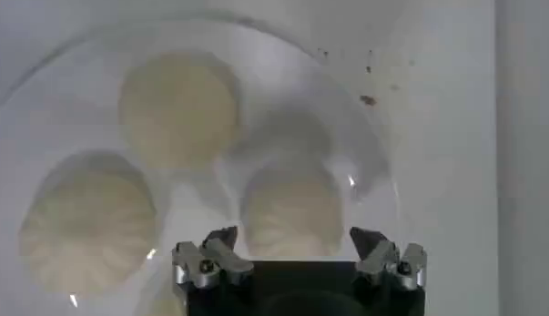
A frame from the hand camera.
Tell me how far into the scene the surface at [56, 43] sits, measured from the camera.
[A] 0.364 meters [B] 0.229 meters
B
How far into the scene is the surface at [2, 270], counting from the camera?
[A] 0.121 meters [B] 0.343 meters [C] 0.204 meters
C
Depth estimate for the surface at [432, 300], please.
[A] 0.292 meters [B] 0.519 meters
A
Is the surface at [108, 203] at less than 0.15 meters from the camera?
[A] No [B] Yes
A
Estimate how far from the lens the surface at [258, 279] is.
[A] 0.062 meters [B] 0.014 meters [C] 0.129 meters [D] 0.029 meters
C
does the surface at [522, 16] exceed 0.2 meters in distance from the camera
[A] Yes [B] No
A
